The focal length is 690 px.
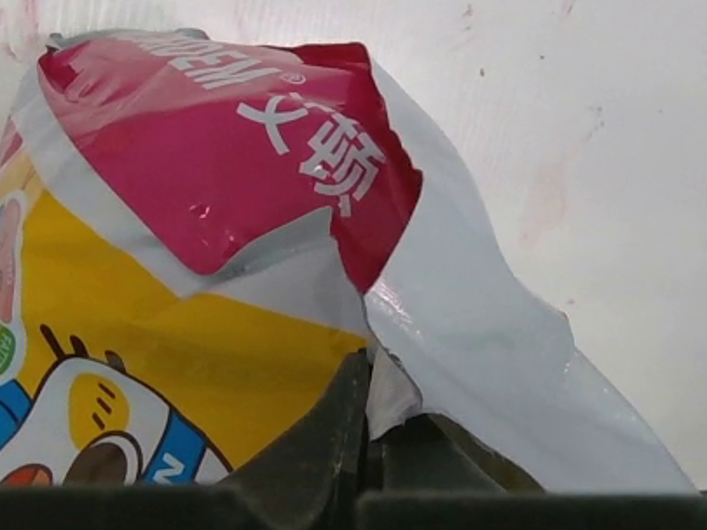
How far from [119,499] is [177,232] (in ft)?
0.434

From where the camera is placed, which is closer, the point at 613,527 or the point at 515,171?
the point at 613,527

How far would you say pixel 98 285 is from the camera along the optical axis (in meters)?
0.166

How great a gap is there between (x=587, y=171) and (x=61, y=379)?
0.426 metres

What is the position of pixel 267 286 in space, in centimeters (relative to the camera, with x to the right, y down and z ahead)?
(-1.9, 0.5, 15.7)

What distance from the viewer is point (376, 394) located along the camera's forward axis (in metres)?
0.118

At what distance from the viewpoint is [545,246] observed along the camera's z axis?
49.9 centimetres

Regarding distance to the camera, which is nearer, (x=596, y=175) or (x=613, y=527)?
(x=613, y=527)

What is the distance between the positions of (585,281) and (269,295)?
42.1 cm

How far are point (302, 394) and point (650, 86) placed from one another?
461 millimetres

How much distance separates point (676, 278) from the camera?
0.575 metres

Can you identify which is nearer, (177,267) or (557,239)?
(177,267)

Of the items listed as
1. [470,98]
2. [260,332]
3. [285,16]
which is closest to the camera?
[260,332]

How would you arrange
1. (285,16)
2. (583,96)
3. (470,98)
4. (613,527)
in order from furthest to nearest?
(583,96) → (470,98) → (285,16) → (613,527)

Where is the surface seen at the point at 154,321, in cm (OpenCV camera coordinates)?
(-4.5, 1.3, 16.0)

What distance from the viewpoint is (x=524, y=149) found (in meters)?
0.471

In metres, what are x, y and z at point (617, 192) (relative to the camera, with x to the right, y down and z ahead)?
(0.206, -0.056, 0.520)

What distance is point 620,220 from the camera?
0.528 metres

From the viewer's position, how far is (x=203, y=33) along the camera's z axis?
1.185ft

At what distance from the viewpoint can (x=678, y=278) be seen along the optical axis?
576 mm

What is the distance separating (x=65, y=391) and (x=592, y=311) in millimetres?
454

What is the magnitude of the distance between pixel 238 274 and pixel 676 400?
0.574 m

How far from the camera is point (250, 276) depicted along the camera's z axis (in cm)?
15.8
